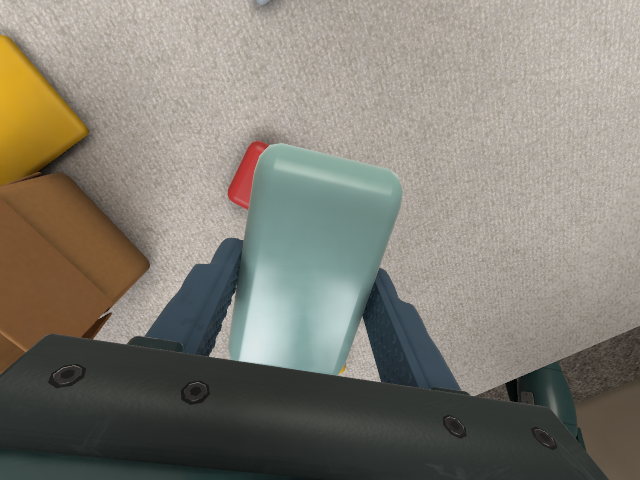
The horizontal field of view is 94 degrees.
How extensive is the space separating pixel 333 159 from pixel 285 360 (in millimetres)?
94

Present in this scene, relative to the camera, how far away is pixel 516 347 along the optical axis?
0.464m

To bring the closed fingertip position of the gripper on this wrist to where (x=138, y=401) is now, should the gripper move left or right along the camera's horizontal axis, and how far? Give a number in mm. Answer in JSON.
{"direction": "left", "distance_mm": 22}

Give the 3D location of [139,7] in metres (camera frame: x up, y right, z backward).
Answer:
(0.213, -0.165, -0.275)

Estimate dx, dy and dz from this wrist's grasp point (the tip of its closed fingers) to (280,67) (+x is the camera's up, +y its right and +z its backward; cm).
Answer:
(18.7, -3.2, -14.7)

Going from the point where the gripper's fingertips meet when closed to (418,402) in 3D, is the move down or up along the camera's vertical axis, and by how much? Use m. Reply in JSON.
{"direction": "down", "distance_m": 0.019}

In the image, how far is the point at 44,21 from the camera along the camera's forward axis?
27.5 cm

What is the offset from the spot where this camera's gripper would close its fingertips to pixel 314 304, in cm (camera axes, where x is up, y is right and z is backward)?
(-1.2, 0.5, 2.3)

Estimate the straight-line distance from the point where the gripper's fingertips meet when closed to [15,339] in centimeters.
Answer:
21.1

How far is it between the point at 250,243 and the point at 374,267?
51mm

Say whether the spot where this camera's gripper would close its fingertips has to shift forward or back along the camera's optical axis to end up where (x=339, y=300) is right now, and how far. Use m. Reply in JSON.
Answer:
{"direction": "back", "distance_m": 0.023}

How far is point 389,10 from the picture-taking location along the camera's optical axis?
0.285 meters

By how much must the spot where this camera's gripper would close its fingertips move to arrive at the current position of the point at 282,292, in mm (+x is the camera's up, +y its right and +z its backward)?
(-7, -8, 26)

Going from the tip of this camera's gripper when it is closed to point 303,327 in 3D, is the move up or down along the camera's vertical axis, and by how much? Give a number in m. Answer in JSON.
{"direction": "down", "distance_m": 0.024}

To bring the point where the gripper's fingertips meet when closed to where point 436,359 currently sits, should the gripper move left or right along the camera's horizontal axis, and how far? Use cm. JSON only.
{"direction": "right", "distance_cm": 4.6}

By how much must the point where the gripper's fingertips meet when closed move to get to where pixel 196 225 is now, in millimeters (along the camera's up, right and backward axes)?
(33, -140, -208)

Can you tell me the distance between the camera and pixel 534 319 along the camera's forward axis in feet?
1.455

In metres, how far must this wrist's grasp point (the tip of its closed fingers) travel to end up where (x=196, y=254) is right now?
0.267

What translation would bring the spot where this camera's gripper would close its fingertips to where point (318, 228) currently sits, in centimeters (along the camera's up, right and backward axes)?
(2.0, 0.7, 3.7)
